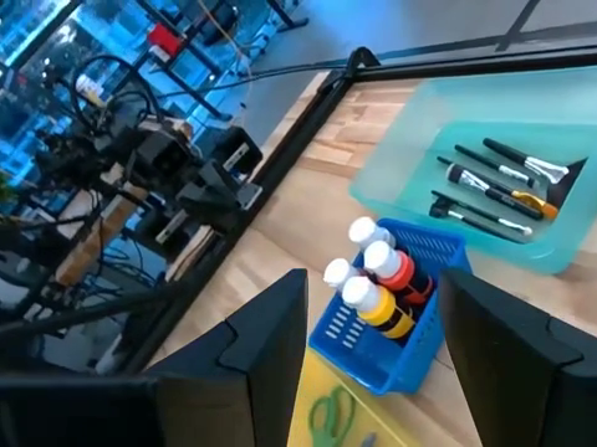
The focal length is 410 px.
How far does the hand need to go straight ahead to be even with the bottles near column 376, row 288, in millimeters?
Around 209 millimeters.
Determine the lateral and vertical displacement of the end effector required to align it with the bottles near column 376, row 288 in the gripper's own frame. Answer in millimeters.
Right by 18 millimeters, down by 120 millimeters.
